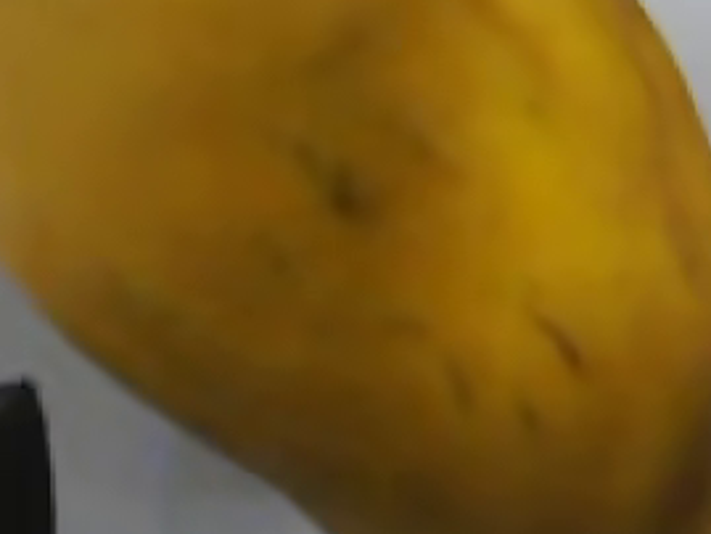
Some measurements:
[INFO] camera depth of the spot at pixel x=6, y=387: 11.9 cm
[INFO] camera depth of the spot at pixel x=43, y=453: 12.1 cm
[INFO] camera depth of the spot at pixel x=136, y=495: 13.6 cm
